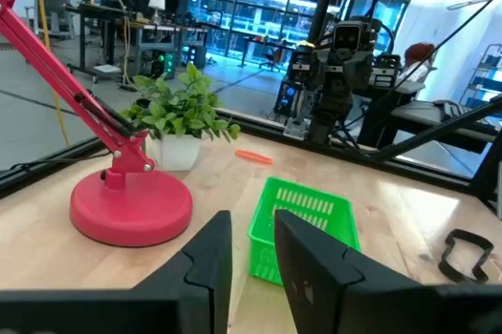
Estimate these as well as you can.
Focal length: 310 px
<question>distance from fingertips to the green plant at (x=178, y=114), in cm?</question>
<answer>approximately 34.9 centimeters</answer>
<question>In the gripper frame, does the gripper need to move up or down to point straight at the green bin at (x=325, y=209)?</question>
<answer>down</answer>
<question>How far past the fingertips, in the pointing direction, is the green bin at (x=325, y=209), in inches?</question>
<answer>approximately 10.8 inches</answer>
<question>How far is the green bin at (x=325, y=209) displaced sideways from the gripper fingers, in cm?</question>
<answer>12.7 centimeters right</answer>
